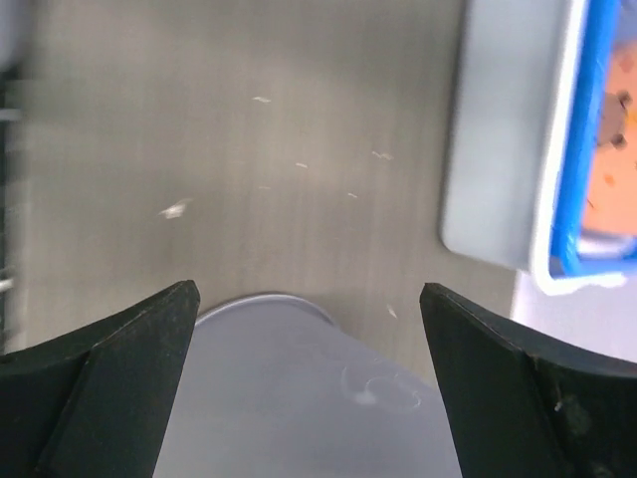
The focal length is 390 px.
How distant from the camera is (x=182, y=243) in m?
0.311

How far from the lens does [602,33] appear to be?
0.342 m

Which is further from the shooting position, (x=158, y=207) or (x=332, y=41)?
(x=332, y=41)

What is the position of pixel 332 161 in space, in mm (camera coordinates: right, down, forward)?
(20, -83, 396)

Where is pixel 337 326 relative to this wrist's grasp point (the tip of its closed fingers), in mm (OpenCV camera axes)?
(29, 73, 283)

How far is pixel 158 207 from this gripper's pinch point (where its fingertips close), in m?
0.191

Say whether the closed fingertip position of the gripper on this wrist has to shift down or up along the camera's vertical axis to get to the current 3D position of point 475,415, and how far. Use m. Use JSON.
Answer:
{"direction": "down", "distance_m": 0.027}

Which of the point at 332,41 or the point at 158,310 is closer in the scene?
the point at 158,310

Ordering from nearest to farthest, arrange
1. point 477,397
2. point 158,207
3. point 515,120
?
point 477,397
point 158,207
point 515,120

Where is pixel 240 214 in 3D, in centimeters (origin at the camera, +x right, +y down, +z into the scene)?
(-6.3, -2.5, 33.9)

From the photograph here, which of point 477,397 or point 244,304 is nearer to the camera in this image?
point 477,397

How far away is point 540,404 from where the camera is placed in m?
0.071

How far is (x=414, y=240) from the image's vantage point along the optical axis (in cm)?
49.6

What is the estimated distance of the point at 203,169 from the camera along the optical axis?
12.34 inches

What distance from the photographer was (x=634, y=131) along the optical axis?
357 millimetres

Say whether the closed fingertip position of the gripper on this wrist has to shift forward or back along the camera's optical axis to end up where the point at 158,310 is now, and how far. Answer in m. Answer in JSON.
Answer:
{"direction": "back", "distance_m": 0.034}

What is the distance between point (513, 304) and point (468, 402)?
2.229 ft

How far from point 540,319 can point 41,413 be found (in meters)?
0.756

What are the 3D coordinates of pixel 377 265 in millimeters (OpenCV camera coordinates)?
(76, 26, 460)

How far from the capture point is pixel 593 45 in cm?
34.6

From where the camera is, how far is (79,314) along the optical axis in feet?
0.888

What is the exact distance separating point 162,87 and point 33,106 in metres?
0.083

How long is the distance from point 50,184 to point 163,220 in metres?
0.076

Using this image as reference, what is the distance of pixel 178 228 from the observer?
0.307 metres

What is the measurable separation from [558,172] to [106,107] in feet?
1.281

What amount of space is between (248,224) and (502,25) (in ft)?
1.148

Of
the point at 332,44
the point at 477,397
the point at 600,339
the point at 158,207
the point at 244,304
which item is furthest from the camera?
the point at 600,339
